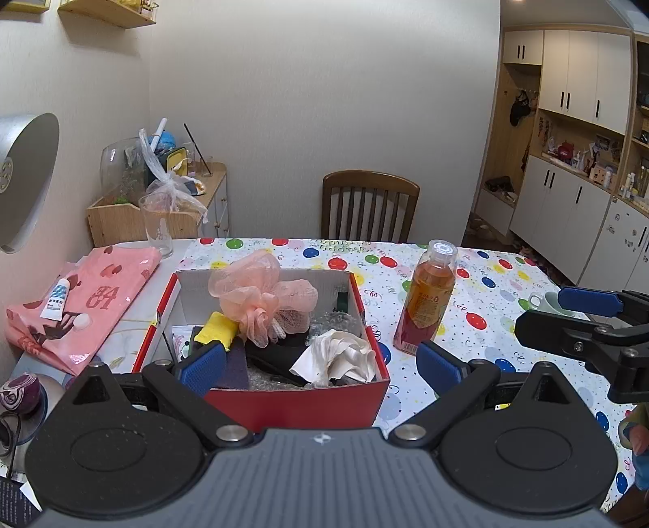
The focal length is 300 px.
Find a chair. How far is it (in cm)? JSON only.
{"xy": [369, 205], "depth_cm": 140.3}
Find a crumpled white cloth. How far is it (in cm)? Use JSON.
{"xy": [336, 358], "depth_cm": 31.4}
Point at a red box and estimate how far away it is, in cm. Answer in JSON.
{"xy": [300, 401], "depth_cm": 28.8}
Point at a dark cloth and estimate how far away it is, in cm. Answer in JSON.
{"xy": [235, 365], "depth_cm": 33.3}
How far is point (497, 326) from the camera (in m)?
0.527
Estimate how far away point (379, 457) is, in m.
0.049
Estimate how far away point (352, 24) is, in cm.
95.3
